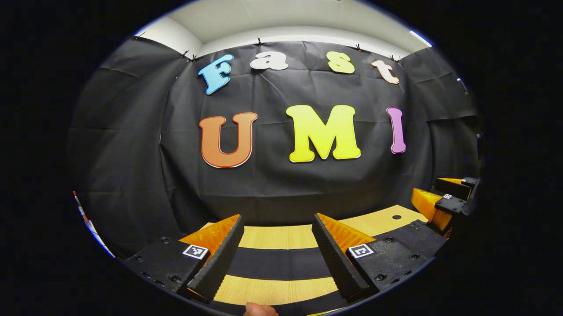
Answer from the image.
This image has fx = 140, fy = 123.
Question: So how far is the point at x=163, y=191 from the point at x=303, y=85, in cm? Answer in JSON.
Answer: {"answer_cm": 101.4}

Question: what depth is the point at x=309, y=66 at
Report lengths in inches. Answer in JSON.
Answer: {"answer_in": 25.4}

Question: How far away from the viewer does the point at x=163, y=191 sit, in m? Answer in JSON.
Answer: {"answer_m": 0.570}

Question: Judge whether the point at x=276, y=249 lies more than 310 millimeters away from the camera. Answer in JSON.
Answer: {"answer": true}

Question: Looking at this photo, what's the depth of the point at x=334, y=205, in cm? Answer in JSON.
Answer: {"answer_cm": 59.6}

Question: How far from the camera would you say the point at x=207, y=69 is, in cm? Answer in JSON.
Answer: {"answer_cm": 66.8}

